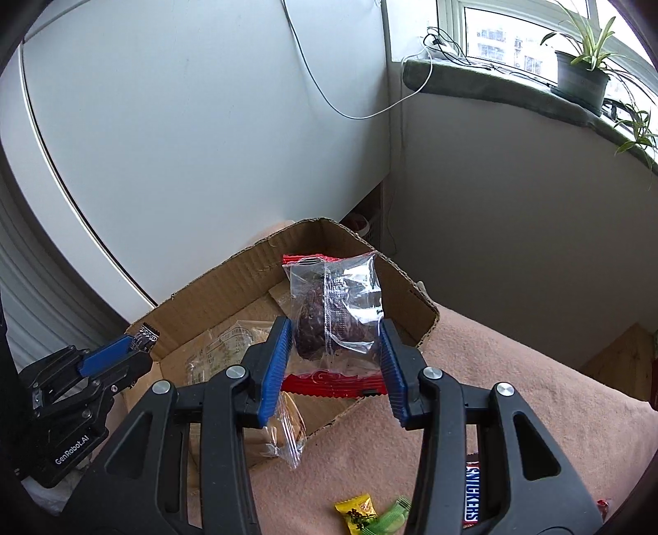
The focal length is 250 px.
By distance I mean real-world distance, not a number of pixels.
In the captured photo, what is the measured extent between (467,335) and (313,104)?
1.251ft

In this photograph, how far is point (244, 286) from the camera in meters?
0.25

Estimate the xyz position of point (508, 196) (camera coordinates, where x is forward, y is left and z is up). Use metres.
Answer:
(0.469, -0.412, 0.147)

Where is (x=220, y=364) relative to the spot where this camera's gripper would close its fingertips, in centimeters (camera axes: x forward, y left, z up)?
(1.6, 7.3, -3.2)

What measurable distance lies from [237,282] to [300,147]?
238 mm

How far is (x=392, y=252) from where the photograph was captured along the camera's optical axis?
0.86m

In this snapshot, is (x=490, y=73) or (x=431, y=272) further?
(x=431, y=272)

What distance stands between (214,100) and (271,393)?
11.50 inches

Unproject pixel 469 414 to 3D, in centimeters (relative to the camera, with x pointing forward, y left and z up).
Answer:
(6.1, -4.4, -4.9)

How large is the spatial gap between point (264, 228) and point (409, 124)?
428mm

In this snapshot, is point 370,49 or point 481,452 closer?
point 481,452

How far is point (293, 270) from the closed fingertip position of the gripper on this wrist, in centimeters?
3.7

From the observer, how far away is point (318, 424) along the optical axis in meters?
0.18

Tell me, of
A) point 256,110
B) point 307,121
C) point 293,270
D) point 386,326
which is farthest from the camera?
point 307,121

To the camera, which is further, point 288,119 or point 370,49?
point 370,49

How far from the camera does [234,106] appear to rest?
0.812 feet

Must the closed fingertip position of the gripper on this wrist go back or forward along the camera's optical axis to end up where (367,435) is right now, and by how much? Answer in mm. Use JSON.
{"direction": "forward", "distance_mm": 39}

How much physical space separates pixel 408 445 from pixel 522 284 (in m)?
0.64

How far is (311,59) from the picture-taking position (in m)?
0.30

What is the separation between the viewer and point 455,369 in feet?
0.63

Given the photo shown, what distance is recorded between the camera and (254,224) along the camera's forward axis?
1.177 feet

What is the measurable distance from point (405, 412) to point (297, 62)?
0.40 meters

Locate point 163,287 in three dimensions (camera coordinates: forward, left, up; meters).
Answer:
(0.263, 0.207, -0.034)

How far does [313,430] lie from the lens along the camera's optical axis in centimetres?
17.4

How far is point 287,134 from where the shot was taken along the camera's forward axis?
1.100ft

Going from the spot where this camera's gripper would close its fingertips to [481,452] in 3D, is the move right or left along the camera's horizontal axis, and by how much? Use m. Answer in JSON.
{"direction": "right", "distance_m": 0.047}

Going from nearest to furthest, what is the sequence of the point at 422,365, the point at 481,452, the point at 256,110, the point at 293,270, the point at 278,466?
the point at 481,452 < the point at 422,365 < the point at 293,270 < the point at 278,466 < the point at 256,110
